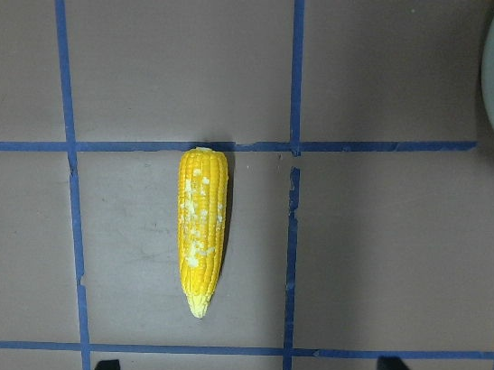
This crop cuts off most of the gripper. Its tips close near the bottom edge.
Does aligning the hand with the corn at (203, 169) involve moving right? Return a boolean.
False
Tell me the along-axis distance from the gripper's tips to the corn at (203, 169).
9.8in
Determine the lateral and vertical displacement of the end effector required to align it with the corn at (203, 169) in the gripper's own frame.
Left by 0.8in / up by 3.1in
